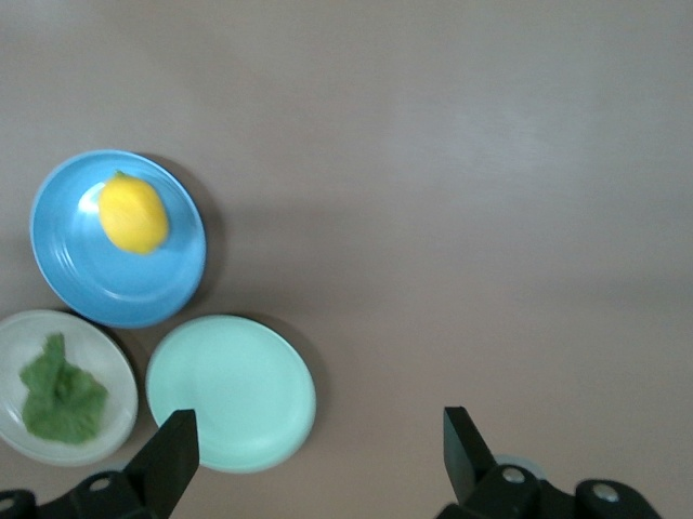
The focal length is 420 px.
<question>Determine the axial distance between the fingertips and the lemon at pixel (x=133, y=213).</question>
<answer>0.274 metres</answer>
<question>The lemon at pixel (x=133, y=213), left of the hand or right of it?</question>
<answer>Left</answer>
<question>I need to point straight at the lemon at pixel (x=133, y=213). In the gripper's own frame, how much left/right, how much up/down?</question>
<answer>Left: 0.206 metres, up: 0.078 metres</answer>
